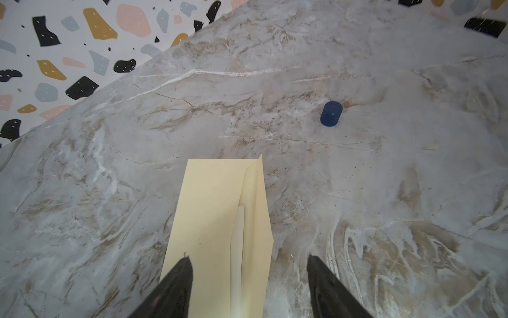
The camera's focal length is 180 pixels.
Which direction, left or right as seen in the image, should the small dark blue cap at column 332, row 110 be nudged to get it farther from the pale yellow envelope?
Right
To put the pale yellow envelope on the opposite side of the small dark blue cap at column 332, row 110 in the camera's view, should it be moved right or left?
Right
